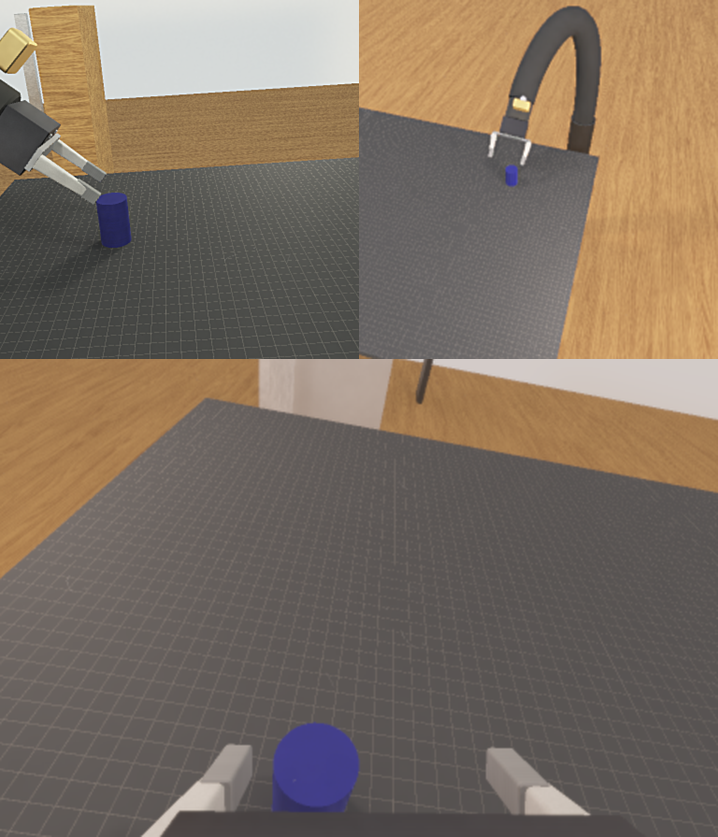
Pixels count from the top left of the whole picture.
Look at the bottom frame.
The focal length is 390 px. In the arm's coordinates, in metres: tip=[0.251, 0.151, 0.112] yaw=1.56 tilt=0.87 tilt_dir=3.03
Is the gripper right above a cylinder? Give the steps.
Cylinder: at (313, 770)
Spot straight below the gripper: (341, 828)
Offset right in the image ~ -0.018 m
Offset up in the image ~ 0.005 m
Image right, in the arm's axes = (cos(yaw), sin(yaw)) = (cos(1.56), sin(1.56)) = (0.011, 1.000)
Image up, in the arm's axes = (-sin(yaw), cos(yaw)) = (-1.000, 0.011)
Move = offset right * image right + offset up * image up = -0.018 * (0.011, 1.000) + 0.005 * (-1.000, 0.011) = (-0.005, -0.018) m
New position = tip + move = (0.251, 0.151) + (-0.005, -0.018) = (0.246, 0.133) m
Distance to move = sqrt((-0.005)**2 + (-0.018)**2) = 0.019 m
Lined up (within 0.02 m)? 0.019 < 0.02, so yes
